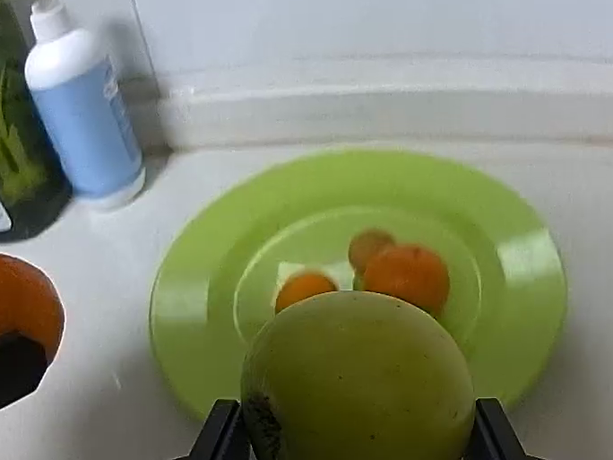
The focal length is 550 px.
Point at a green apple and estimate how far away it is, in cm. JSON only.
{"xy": [359, 422], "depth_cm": 9.2}
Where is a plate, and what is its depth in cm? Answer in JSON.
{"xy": [205, 274], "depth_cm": 30.6}
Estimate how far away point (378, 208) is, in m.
0.34
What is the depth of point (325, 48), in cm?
38.1
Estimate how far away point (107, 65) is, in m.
0.33
